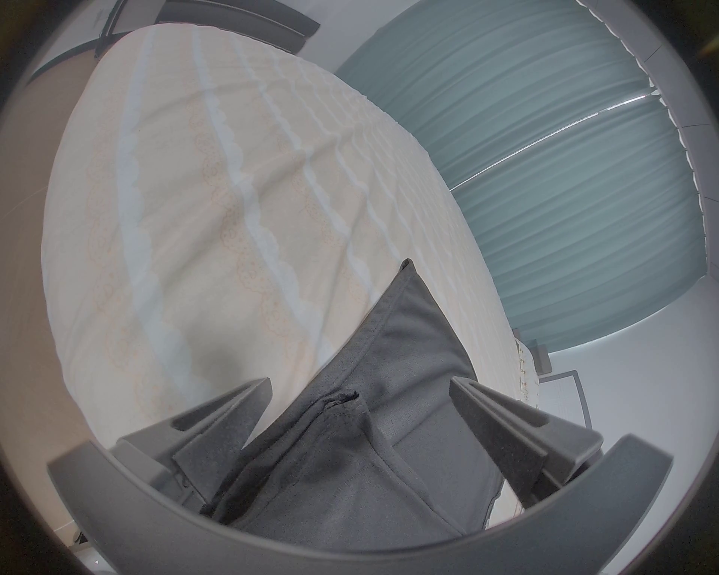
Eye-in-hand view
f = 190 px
How much distance separates the camera from pixel column 463, row 440 in millimeters? Format: JSON
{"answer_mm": 213}

Please tell me the depth of pixel column 264, row 419 as seen from the camera. Use millimeters. Format: JSON
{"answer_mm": 84}

Quick one: pixel column 489, row 428 nearer the lens than pixel column 243, row 271? Format: JSON
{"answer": true}

Need depth of pixel column 366, row 435 from the camera. Use millimeters. Format: JSON
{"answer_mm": 112}

What's the z-distance of pixel column 328, row 242 from the camera in millimeters? Format: JSON
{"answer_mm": 160}

i need the depth for pixel column 490, row 216
Use millimeters. Format: JSON
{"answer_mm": 1256}

